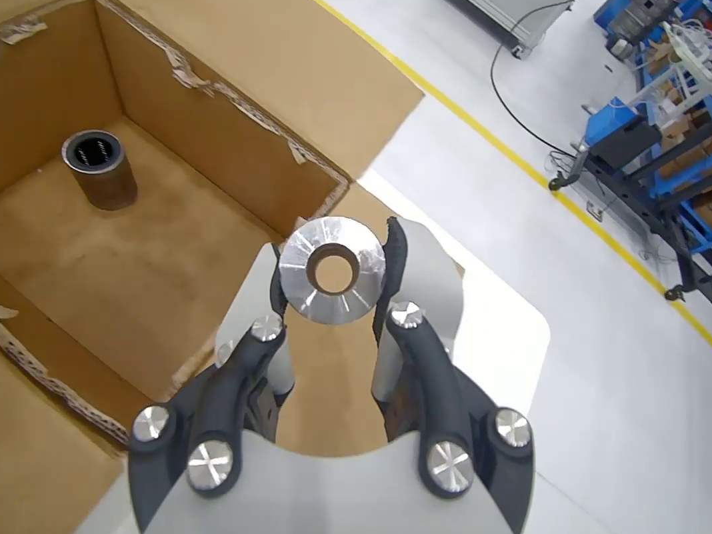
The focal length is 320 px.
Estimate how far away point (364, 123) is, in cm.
27.8
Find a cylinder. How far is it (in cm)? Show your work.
Position in the image: (96, 157)
Edges: (79, 184), (125, 155)
Size in the image = sqrt((125 - 79)^2 + (184 - 155)^2) = 54 px
Physical size: about 5.0 cm
Depth = focal length * physical size / size in the image = 320 * 5.0 / 54 = 29.6 cm
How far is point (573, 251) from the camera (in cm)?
159.2
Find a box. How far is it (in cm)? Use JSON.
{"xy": [247, 106], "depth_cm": 26.9}
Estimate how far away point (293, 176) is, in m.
0.298
